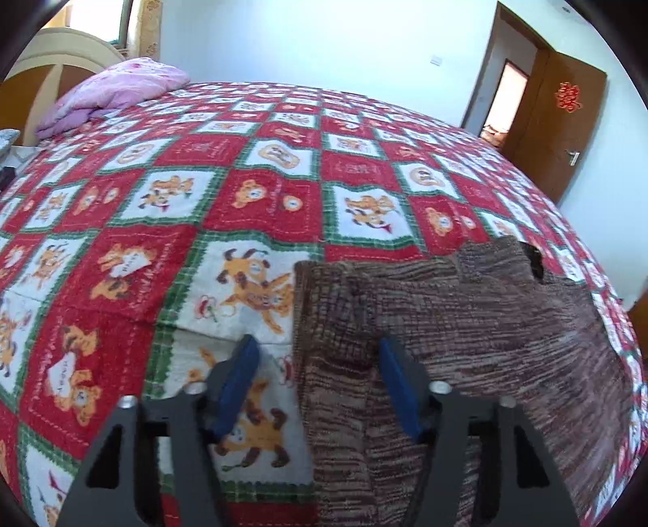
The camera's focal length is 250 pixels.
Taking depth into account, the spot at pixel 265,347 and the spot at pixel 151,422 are 2.7 in apart.
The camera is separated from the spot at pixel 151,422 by 2.1 in.
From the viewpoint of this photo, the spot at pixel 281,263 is 6.0 in away.
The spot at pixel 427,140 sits 17.8 in from the camera.
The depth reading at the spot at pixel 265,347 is 4.5 in.
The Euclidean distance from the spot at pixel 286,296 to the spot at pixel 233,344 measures 1.6 in.
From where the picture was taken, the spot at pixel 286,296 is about 5.4 in away.
